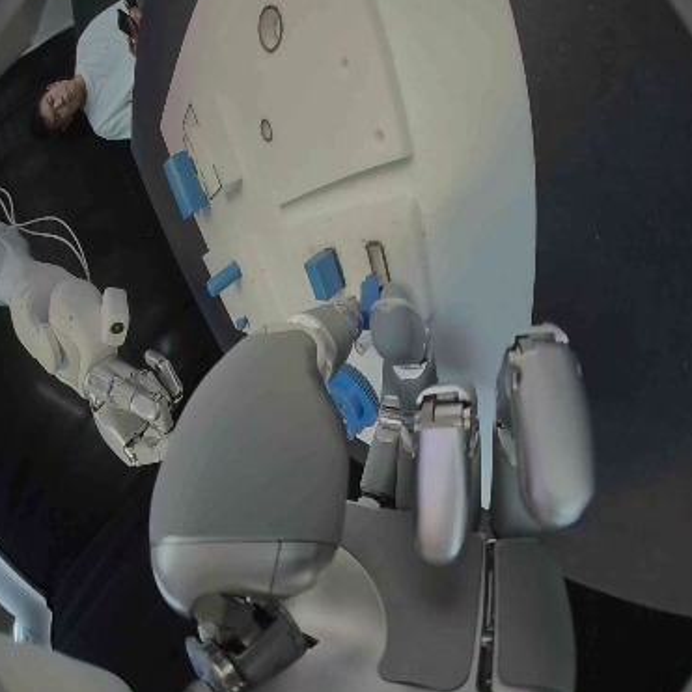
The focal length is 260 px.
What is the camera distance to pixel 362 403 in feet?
0.721

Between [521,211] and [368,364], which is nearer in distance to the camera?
[521,211]

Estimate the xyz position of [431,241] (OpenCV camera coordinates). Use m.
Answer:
(0.042, -0.041, 0.117)

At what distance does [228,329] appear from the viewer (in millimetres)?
495

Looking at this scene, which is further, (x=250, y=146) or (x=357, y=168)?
(x=250, y=146)

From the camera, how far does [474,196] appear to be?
0.302ft

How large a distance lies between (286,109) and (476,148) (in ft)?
0.339

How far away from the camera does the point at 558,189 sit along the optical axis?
0.223 feet

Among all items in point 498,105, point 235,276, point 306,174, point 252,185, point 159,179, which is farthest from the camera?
point 159,179

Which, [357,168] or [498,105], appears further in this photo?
[357,168]

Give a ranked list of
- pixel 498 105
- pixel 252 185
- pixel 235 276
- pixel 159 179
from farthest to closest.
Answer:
pixel 159 179, pixel 235 276, pixel 252 185, pixel 498 105

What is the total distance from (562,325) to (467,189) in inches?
2.60

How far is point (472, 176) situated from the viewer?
88 millimetres

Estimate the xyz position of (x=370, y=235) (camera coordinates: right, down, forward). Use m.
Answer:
(0.013, -0.047, 0.131)

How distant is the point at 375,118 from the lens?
0.309ft

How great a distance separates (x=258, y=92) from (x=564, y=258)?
0.592 feet

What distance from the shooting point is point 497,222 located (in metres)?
0.091

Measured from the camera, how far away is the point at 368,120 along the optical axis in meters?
0.097

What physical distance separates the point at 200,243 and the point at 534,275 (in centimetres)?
42.8

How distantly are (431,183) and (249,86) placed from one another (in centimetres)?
13.1

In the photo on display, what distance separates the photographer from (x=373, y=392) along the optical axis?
218 millimetres

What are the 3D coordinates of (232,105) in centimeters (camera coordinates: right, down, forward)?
(-8.5, -14.4, 14.8)

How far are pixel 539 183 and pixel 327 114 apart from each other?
9.8 cm
